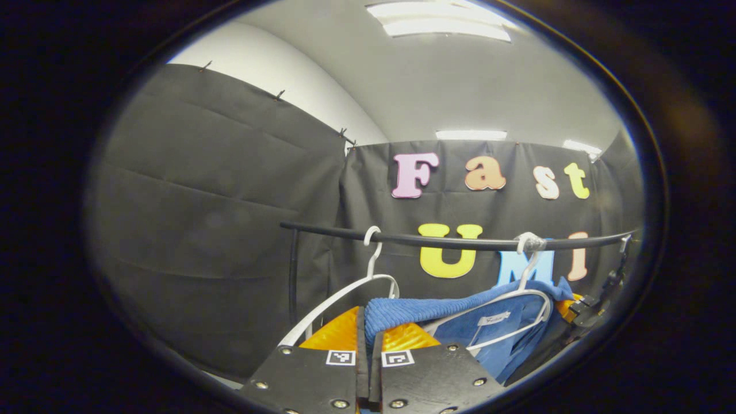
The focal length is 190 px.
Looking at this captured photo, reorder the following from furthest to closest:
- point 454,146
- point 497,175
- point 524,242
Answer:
point 454,146 > point 497,175 > point 524,242

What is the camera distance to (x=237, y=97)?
1.957 feet

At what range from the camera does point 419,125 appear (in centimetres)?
256.7

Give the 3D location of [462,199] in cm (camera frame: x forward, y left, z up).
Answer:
(89.9, -51.3, 7.0)

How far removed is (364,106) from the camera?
2.23 metres

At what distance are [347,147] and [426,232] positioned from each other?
94.7 cm

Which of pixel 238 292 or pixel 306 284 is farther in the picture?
pixel 306 284

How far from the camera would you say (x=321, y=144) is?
3.681ft

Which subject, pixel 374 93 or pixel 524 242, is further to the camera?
pixel 374 93

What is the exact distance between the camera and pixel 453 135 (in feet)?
8.48

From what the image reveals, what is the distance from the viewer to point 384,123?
8.638ft

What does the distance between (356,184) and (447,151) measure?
0.63 meters

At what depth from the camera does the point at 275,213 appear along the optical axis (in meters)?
0.80

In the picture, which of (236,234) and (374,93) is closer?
(236,234)

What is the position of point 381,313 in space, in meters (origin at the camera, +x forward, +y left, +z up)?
(0.111, -0.010, -0.082)

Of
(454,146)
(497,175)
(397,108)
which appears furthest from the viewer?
(397,108)

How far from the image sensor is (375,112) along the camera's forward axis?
7.805ft

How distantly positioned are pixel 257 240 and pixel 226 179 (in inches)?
13.19

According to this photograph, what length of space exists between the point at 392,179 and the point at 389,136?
2339 mm

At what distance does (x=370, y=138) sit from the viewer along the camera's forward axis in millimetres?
2344

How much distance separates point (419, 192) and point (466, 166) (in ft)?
1.12

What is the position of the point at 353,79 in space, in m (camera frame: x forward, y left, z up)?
(1.668, 0.167, 1.799)

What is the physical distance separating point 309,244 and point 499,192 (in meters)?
1.07
